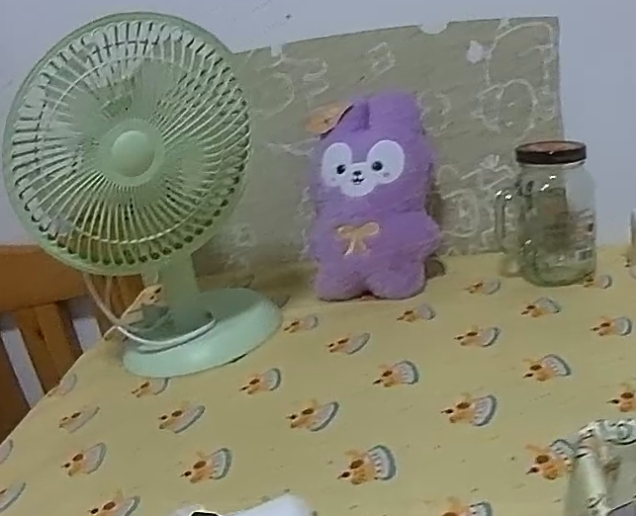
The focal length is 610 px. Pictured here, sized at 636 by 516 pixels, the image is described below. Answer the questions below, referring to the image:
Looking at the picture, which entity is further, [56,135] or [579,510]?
[56,135]

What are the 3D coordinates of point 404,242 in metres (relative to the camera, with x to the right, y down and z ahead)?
(0.087, -0.016, 0.615)

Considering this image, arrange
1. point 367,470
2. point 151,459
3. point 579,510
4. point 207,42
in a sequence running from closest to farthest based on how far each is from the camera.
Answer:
point 579,510
point 367,470
point 151,459
point 207,42

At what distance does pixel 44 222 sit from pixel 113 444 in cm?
18.7

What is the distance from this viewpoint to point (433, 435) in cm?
38.6

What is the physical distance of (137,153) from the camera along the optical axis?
45.8 centimetres

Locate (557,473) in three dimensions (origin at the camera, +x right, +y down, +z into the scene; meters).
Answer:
(0.138, 0.126, 0.321)

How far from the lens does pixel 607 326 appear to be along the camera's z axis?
0.476m

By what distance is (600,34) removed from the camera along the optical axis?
60.5 centimetres

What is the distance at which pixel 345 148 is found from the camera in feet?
2.117

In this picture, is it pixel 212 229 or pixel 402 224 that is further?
pixel 402 224

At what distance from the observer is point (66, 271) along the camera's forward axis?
805 millimetres

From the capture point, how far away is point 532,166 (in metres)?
0.565

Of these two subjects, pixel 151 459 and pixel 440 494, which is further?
pixel 151 459

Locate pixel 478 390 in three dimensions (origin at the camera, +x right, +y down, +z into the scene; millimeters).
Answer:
(116, 97, 426)

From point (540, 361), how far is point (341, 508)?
208 millimetres

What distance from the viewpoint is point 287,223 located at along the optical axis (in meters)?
0.756

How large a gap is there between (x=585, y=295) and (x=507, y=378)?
17.5cm

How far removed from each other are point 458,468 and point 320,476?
0.289 ft

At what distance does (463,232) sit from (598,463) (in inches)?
21.47

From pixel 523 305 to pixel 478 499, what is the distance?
0.898 ft

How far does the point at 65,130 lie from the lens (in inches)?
17.99

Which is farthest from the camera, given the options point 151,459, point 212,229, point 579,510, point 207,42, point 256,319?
point 256,319
